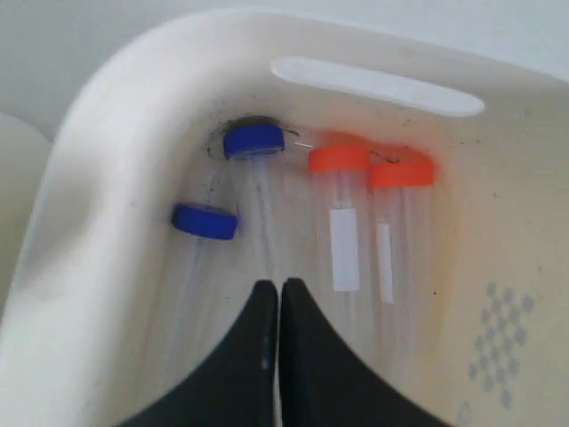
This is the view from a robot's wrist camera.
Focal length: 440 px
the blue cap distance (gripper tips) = 0.126 m
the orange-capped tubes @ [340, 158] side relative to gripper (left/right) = right
